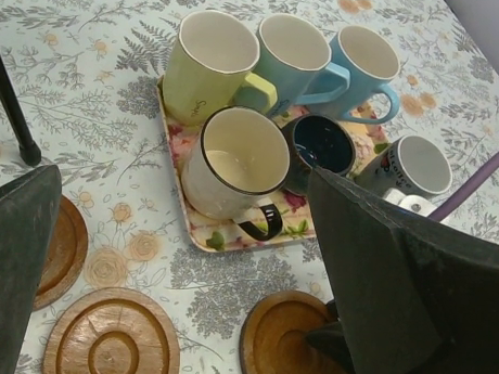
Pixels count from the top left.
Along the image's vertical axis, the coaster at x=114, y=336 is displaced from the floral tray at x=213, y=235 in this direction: down.
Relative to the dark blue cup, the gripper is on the left.
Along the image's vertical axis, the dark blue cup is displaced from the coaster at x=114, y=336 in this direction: up.
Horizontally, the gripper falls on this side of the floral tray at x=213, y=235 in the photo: left
